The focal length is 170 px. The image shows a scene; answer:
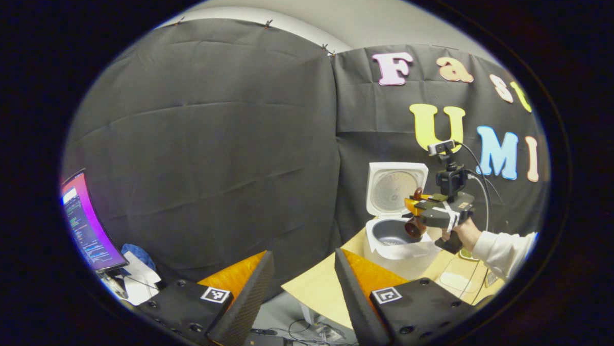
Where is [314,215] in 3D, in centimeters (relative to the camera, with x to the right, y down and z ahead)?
(5.4, 33.5, 110.2)

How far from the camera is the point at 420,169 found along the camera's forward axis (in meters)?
0.541

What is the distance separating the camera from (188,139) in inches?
22.20

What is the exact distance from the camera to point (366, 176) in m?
1.095

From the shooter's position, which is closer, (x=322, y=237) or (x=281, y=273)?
(x=281, y=273)

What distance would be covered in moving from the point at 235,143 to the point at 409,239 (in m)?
0.928

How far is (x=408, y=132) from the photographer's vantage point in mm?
854

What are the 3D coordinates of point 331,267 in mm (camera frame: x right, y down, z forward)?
(112, 473, 611)

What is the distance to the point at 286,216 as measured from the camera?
3.114 ft

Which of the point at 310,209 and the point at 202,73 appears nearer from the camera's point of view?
the point at 202,73

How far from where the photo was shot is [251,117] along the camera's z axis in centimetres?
75.6

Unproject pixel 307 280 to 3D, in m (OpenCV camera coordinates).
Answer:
(0.004, 0.498, 0.532)

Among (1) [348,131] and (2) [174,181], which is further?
(1) [348,131]

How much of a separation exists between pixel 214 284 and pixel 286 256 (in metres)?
1.067

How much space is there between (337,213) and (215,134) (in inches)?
43.40

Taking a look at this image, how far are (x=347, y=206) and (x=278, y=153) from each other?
0.719 m

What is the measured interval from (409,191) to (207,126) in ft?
3.084

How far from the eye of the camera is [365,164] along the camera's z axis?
42.89 inches

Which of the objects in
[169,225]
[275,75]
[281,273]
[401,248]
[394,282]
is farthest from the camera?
[281,273]

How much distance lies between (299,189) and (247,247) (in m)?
0.509

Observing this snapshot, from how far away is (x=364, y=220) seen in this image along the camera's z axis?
1143 millimetres

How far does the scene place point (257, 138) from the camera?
31.19 inches

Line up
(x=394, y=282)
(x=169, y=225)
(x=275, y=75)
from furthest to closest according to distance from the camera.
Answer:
1. (x=275, y=75)
2. (x=169, y=225)
3. (x=394, y=282)
